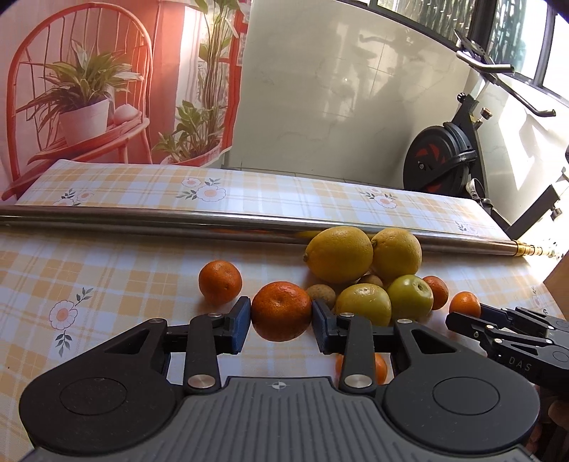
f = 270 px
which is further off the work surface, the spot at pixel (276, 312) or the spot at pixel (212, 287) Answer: the spot at pixel (276, 312)
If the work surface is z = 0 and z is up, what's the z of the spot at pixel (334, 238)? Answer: 4.7 cm
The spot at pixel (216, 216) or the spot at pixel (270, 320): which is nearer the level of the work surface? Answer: the spot at pixel (216, 216)
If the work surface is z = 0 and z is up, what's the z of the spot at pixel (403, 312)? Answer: 2.3 cm
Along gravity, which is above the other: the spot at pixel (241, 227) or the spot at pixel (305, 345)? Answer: the spot at pixel (241, 227)
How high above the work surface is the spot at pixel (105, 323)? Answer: 0.0 cm
